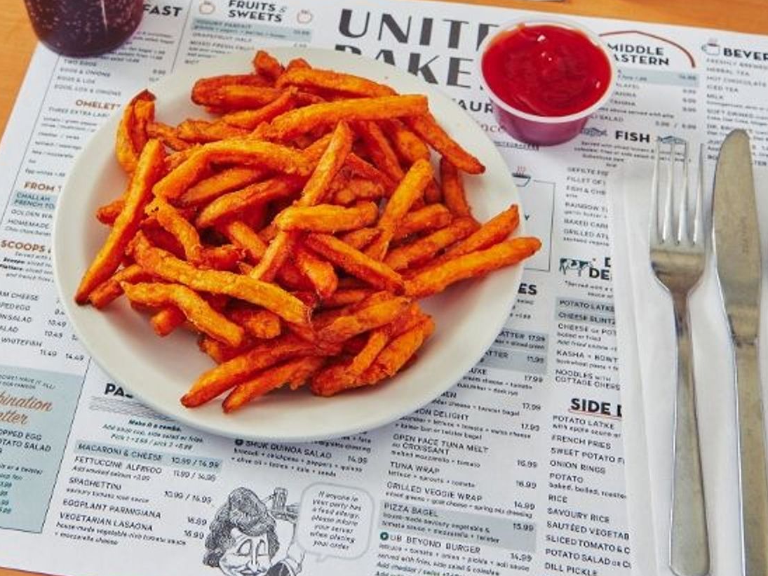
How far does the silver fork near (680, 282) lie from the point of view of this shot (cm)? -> Approximately 96.0cm
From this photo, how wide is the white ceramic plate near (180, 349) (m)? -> Approximately 0.194m
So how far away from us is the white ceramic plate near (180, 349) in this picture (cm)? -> Approximately 93.8cm
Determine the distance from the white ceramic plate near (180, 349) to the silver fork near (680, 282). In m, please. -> Approximately 0.219m
